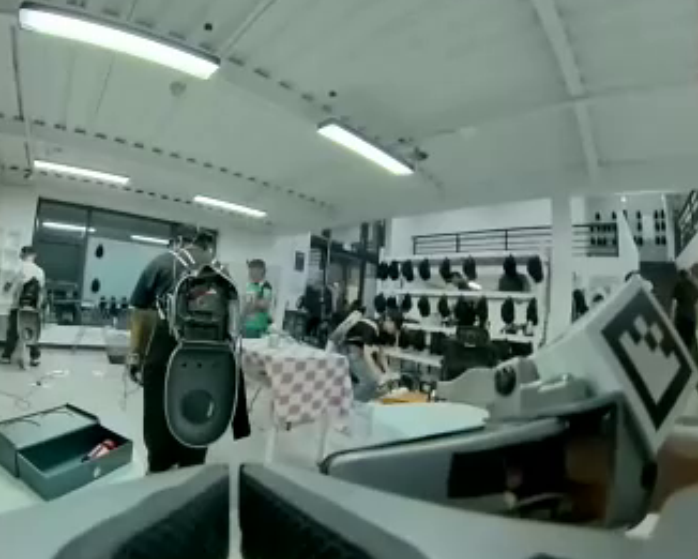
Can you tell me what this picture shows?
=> A wide-angle view over gray gripper parts shows a bright white workroom where several people stand or bend near tables, with an open dark box on the floor at left and shelves lined with dark items at the back.
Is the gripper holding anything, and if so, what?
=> Nothing that can be clearly seen.
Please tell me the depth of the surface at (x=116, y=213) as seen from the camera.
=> Somewhere near 3.91m.
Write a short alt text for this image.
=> People working in a bright room with shelves
